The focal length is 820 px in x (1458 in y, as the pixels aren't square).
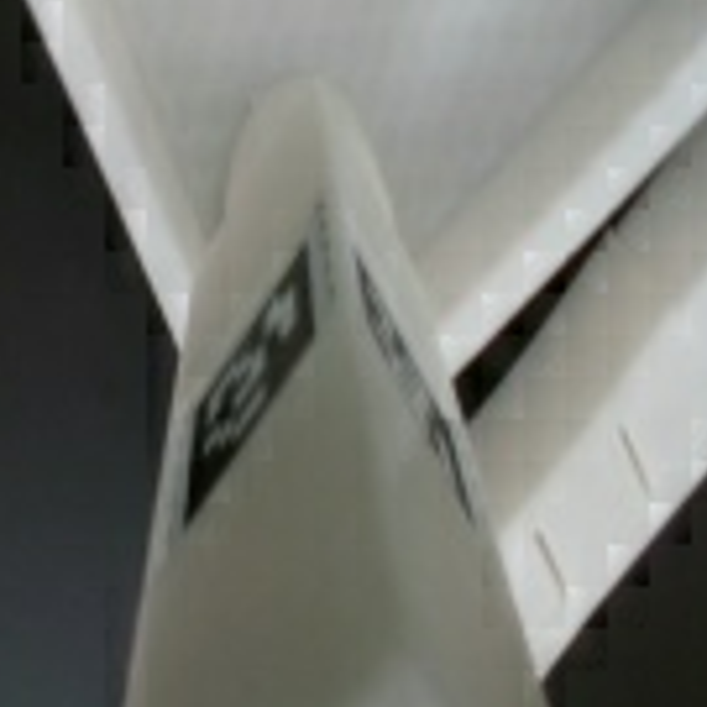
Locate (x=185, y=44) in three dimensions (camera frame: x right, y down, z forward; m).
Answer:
(-0.035, -0.036, 0.171)

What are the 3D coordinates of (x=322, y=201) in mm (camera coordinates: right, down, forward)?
(-4, -10, 98)

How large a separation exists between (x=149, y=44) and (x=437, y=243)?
0.07m

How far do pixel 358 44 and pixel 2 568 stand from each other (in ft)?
0.36

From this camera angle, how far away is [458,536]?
0.08m

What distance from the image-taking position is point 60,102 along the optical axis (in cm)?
17.3

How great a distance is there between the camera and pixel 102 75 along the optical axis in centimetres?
15.8

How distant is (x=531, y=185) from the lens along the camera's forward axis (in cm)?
17.2

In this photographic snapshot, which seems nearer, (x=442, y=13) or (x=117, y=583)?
(x=442, y=13)

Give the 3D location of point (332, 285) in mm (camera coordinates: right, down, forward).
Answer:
(-2, -4, 81)

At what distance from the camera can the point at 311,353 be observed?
8.1 centimetres

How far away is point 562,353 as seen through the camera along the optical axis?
186 millimetres

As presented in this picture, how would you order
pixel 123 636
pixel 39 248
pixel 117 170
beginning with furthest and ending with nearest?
pixel 123 636
pixel 39 248
pixel 117 170

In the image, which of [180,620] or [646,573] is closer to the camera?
[180,620]

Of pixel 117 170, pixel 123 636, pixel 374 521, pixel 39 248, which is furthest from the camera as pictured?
pixel 123 636

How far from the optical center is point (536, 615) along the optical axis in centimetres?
17.6

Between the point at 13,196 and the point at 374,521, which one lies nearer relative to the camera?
the point at 374,521

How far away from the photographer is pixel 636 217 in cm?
19.0

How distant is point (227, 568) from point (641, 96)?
0.384 feet

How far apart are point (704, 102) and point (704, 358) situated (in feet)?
0.09

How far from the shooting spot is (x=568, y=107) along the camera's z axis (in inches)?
7.08

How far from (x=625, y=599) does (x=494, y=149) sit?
77 millimetres

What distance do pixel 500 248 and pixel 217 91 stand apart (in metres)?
0.06
